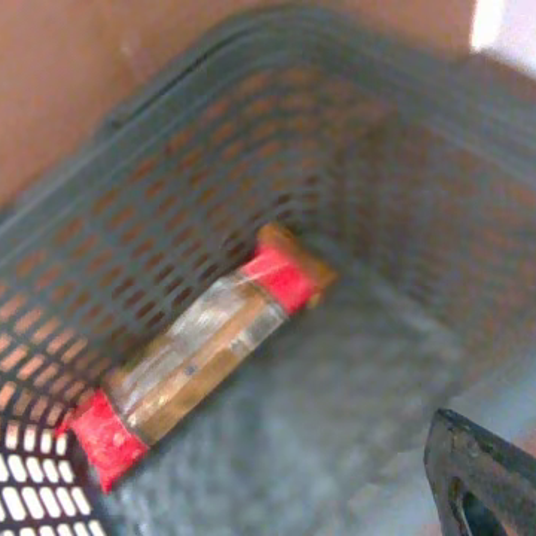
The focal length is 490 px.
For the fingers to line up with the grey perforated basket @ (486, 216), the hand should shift 7.0 in right.
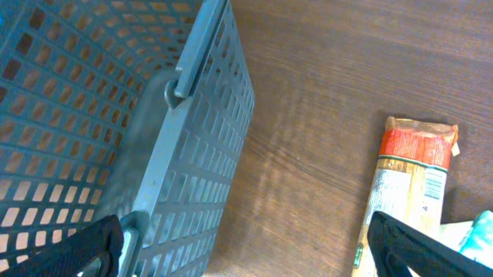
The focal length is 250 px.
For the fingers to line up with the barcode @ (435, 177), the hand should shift 9.8 in right.
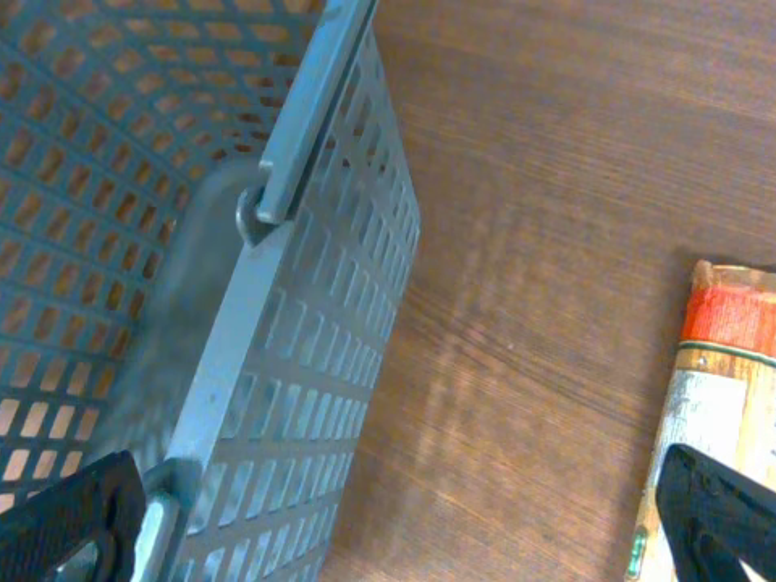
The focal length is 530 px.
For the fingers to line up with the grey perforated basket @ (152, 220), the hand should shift 8.5 in left.
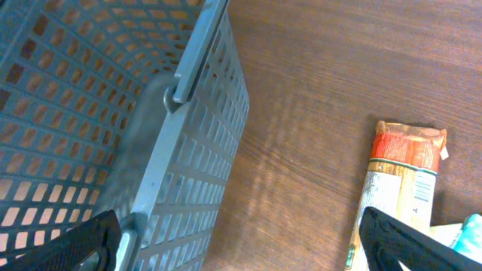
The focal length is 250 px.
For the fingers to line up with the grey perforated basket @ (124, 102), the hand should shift 8.5 in left.
